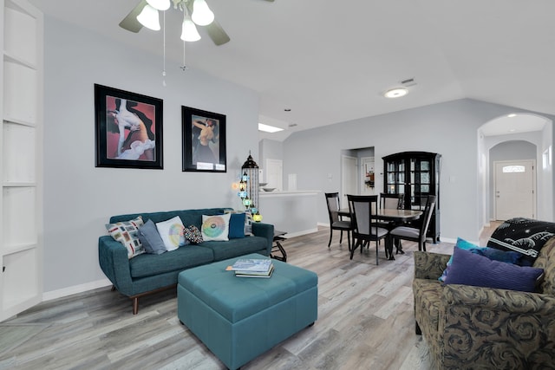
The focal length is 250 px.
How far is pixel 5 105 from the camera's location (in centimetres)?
223

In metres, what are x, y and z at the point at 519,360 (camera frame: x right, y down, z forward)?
(1.11, 0.81, 1.15)

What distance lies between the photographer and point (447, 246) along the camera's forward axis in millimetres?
4582

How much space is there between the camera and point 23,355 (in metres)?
1.70

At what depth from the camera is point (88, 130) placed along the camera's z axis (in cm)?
273

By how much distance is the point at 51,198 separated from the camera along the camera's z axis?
2512 millimetres

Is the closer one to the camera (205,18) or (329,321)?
(205,18)

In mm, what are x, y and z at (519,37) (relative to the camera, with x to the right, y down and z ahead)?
(2252, -1375, 2348)

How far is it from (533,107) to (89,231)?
6.47 meters

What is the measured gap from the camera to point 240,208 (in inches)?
166

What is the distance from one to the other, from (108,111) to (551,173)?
266 inches

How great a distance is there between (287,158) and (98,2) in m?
6.01

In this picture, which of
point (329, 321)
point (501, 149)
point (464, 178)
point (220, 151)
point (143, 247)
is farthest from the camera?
point (501, 149)

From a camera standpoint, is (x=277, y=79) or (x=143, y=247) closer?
(x=143, y=247)

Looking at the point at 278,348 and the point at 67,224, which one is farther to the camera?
the point at 67,224

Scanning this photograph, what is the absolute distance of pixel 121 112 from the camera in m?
2.93

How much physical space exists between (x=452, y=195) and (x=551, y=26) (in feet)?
11.1

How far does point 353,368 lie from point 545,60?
3.51 m

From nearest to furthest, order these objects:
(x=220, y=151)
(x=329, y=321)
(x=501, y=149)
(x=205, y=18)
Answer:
1. (x=205, y=18)
2. (x=329, y=321)
3. (x=220, y=151)
4. (x=501, y=149)

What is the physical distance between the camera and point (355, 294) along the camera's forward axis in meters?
2.62

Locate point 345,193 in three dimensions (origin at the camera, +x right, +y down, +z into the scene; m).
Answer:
(1.83, 0.23, 6.78)

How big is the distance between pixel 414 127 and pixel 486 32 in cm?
305

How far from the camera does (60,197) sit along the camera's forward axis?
2.56 m
